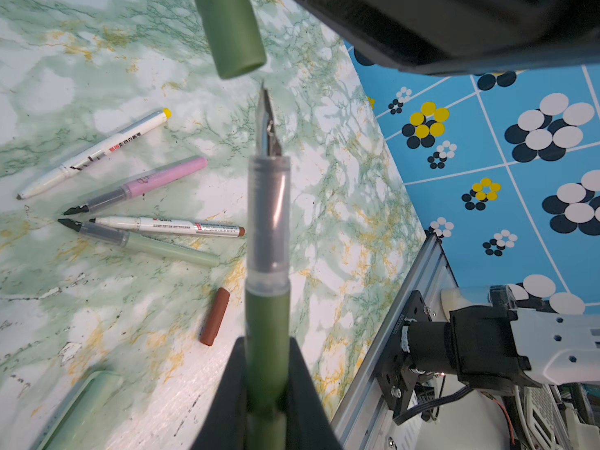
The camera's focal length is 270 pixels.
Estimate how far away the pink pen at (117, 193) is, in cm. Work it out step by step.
Real span ≈ 11.7 cm
Opposite edges: (70, 214), (204, 157)
Apparent span = √((204 - 70)² + (214 - 157)²) = 146 px
Distance from the camera = focal length × real span / apparent span = 270 × 11.7 / 146 = 21.6 cm
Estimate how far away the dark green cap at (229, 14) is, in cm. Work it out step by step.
Real span ≈ 1.2 cm
Opposite edges: (202, 24), (252, 7)
Apparent span = √((252 - 202)² + (24 - 7)²) = 53 px
Distance from the camera = focal length × real span / apparent span = 270 × 1.2 / 53 = 6.1 cm
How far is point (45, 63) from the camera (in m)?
0.203
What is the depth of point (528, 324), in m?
0.310
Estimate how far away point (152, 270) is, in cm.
21.3
